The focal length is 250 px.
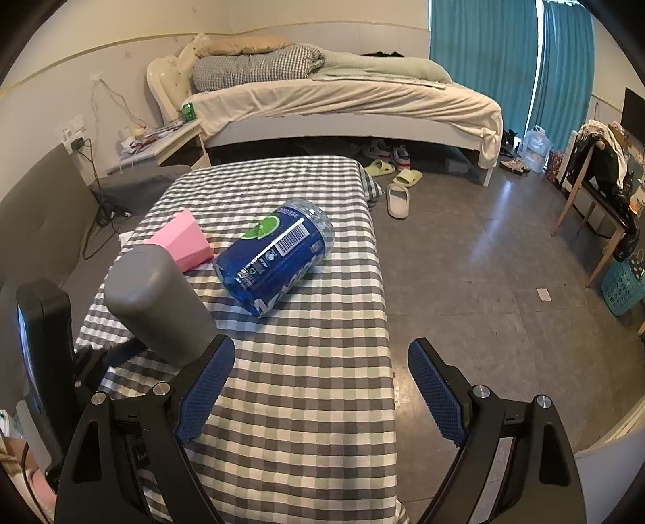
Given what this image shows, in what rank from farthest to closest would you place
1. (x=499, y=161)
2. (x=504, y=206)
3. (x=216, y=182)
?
(x=499, y=161) → (x=504, y=206) → (x=216, y=182)

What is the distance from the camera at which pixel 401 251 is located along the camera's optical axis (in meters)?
1.004

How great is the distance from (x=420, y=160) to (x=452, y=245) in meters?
0.879

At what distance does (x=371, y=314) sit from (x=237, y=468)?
18.2 cm

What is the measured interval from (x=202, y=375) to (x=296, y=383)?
0.413 feet

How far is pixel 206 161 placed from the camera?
126.9 cm

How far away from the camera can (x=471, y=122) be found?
1.062 m

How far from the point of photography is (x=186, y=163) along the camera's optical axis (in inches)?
45.01

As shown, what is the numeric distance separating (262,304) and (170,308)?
0.248 ft

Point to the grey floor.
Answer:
(484,262)

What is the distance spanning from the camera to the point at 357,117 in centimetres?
116.2

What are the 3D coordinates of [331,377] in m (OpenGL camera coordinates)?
(0.008, -0.088, -0.192)

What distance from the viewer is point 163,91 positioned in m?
0.982

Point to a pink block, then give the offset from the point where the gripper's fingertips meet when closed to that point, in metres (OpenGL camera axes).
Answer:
(184, 242), offset (-0.154, 0.068, -0.117)

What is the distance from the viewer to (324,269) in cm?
27.0

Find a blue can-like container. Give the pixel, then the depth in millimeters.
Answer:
(278, 258), 208 millimeters

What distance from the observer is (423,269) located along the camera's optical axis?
936 millimetres

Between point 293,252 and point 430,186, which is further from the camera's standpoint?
point 430,186

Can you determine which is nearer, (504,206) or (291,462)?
(291,462)

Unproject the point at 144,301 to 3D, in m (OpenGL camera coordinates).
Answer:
(-0.121, -0.021, -0.137)

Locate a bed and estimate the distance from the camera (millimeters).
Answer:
(343, 101), 1110 millimeters
